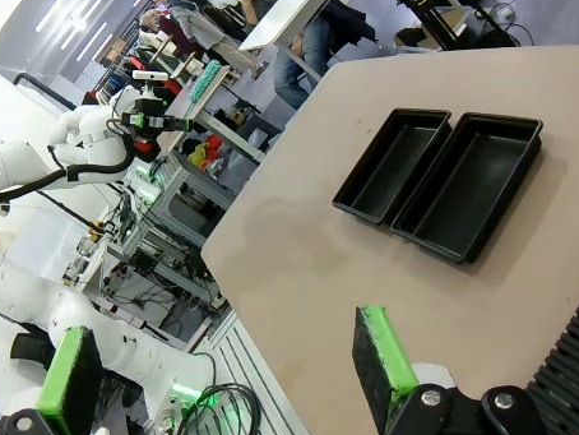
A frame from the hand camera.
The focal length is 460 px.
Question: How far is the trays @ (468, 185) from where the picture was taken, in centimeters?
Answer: 54.7 cm

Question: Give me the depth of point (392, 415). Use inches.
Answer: 4.2 in

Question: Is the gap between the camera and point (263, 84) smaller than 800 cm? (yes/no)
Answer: yes

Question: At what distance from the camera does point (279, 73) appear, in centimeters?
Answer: 299.0 cm

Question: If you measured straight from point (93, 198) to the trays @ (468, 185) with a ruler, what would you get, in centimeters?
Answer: 308.6 cm

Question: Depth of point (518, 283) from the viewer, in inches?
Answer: 16.6 in

